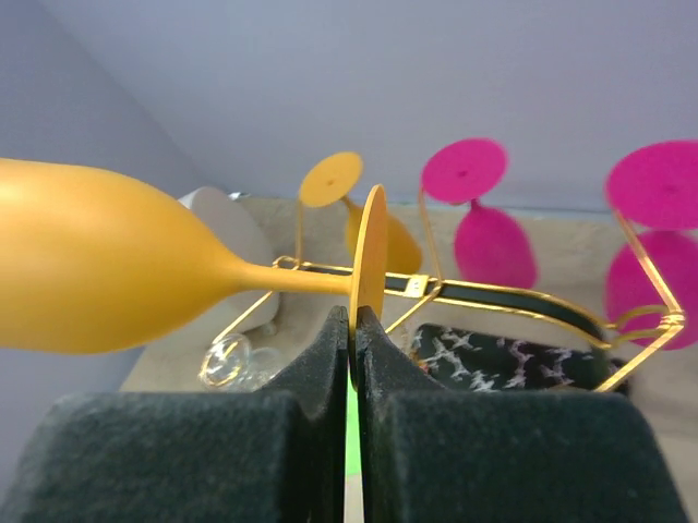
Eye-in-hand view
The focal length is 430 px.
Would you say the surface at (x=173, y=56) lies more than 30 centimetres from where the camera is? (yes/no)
Yes.

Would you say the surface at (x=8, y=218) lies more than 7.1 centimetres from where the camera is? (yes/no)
Yes.

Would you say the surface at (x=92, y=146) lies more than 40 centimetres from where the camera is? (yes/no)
Yes.

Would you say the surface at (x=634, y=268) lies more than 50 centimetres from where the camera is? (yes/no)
No.

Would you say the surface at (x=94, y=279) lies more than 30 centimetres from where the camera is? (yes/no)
No.

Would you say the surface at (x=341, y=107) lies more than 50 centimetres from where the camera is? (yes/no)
Yes.

